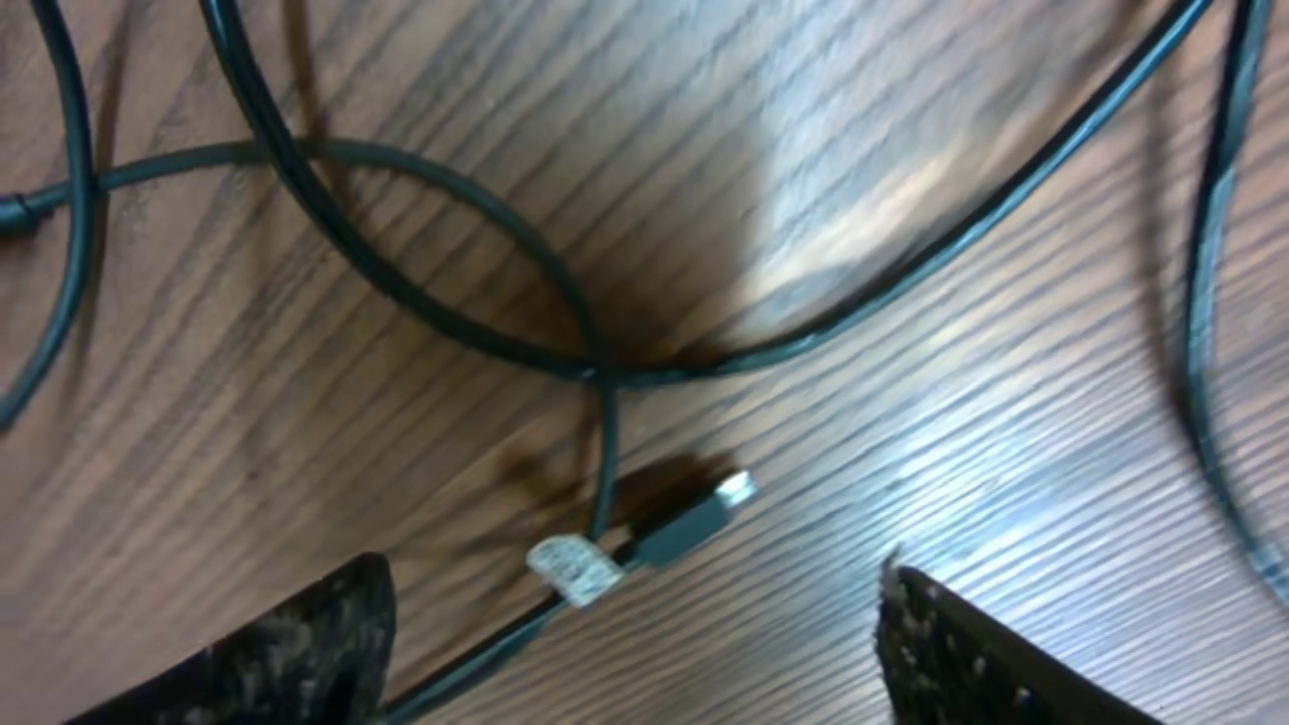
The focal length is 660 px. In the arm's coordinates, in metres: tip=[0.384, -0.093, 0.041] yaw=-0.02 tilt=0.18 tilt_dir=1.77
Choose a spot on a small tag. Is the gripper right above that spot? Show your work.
Small tag: at (570, 562)
Where the gripper would land: (651, 457)
Offset right in the picture: about -0.017 m
Offset up in the picture: about -0.020 m
Picture right, in the arm's axes = (cos(yaw), sin(yaw)) = (cos(-0.02), sin(-0.02)) = (1.000, -0.020)
Picture up, in the arm's axes = (-sin(yaw), cos(yaw)) = (0.020, 1.000)
Move = offset right * picture right + offset up * picture up = -0.017 * (1.000, -0.020) + (-0.020) * (0.020, 1.000) = (-0.017, -0.020) m
Target = tip + move = (0.384, -0.093) + (-0.017, -0.020) = (0.367, -0.113) m
Length of the move = sqrt((-0.017)^2 + (-0.020)^2) = 0.026 m
Lined up (within 0.02 m)? 0.026 >= 0.02, so no
